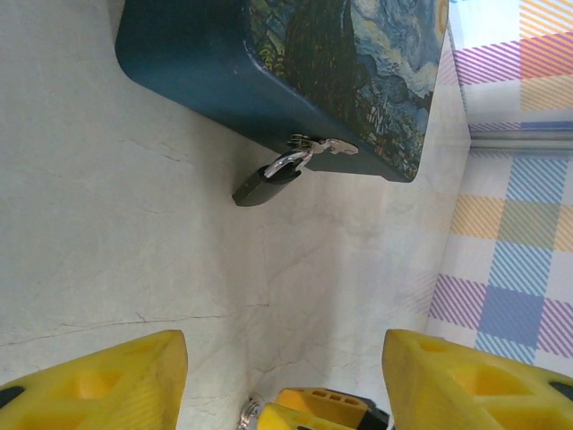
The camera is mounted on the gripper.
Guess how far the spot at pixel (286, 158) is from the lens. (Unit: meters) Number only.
0.176
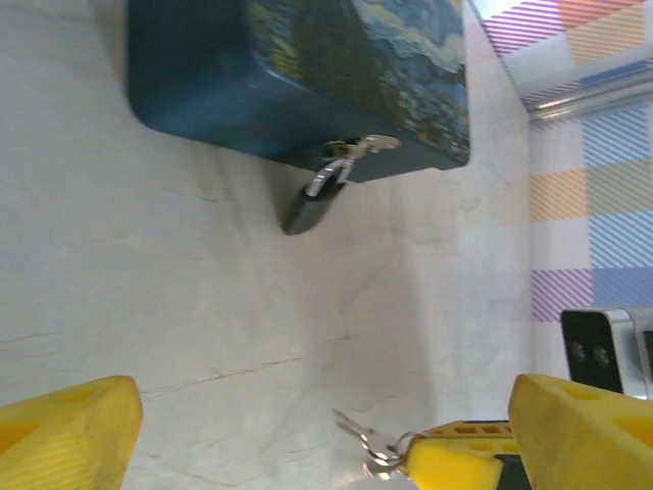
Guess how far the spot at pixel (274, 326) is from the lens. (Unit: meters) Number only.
0.208
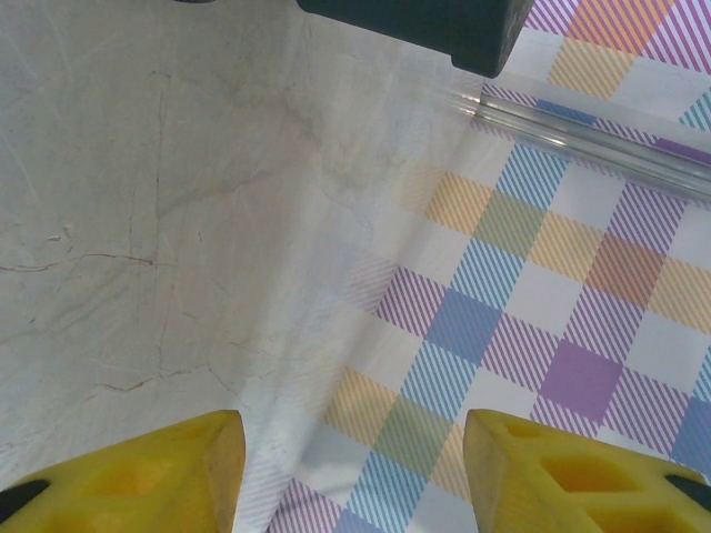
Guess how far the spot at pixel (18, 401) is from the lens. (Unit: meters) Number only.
0.117
